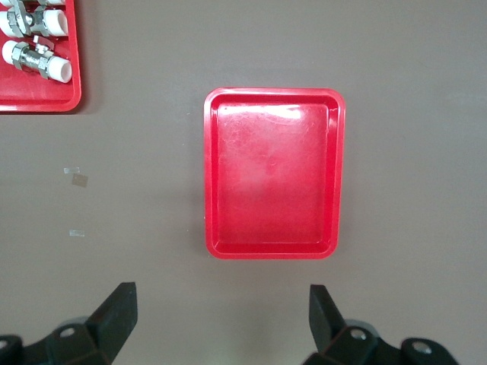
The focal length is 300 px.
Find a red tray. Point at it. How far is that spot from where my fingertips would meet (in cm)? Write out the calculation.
Where the fingertips would meet: pixel (226, 290), depth ≈ 16.4 cm
Red tray: pixel (275, 140), depth ≈ 58.4 cm
Forward = object depth - fingertip depth = 58.4 - 16.4 = 42.0 cm
Right of the fingertips ≈ 6.9 cm
Down from the fingertips ≈ -14.6 cm
Straight-line distance = √(forward² + right² + down²) = √(42.0² + 6.9² + (-14.6)²) = 45.0 cm
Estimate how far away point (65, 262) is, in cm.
62.0
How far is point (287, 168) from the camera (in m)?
0.593
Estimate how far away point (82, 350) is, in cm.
9.6
